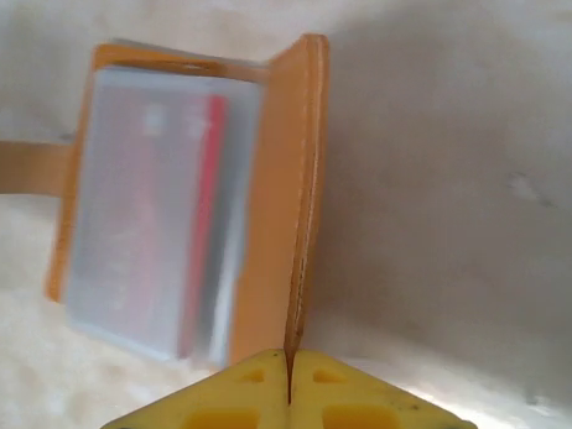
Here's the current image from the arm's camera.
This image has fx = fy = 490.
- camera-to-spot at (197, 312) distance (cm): 15.7
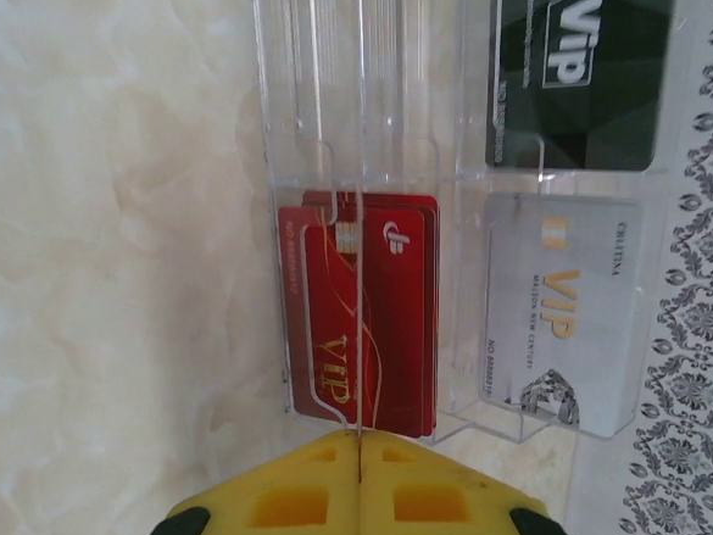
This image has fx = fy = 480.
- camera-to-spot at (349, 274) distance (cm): 17.0
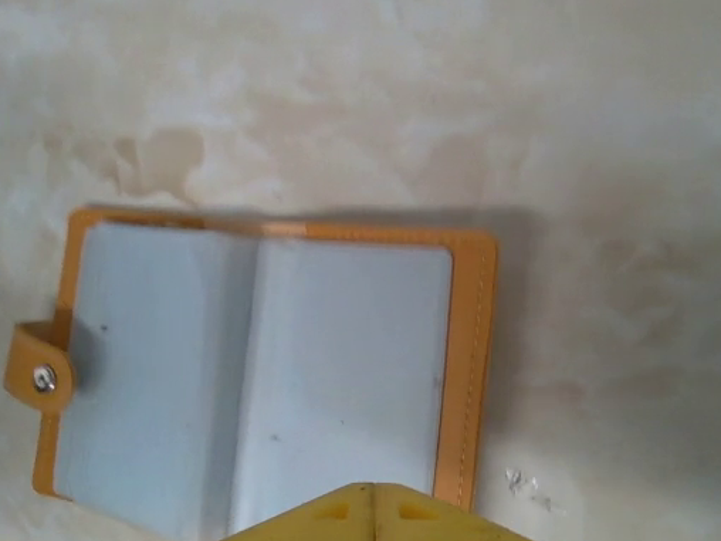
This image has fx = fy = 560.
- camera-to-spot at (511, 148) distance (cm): 15.7
